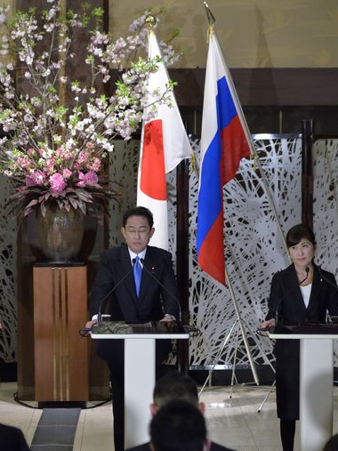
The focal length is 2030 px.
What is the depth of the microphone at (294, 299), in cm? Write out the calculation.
Edges: (292, 265), (292, 325)
Actual size parallel to the image plane ≈ 30.6 cm
Size in pixels = 325 − 265 = 60 px
Depth = focal length × actual size ÷ size in pixels = 2030 × 30.6 ÷ 60 = 1035.3 cm
